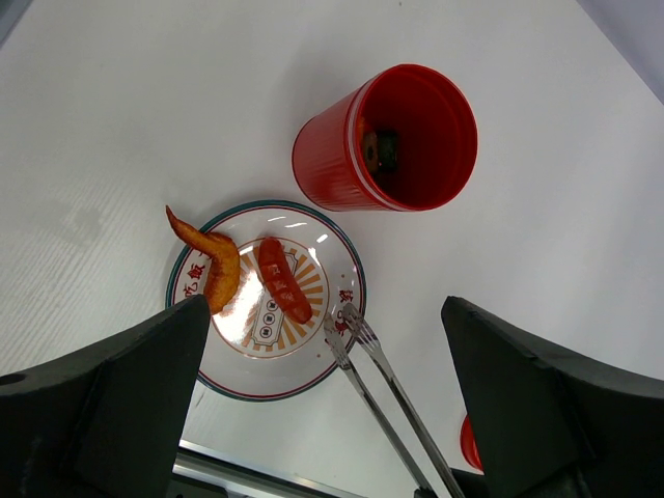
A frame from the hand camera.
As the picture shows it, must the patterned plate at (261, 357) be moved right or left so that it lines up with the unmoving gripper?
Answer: right
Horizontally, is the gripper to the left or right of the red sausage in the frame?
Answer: right
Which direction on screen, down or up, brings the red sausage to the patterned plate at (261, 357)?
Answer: down
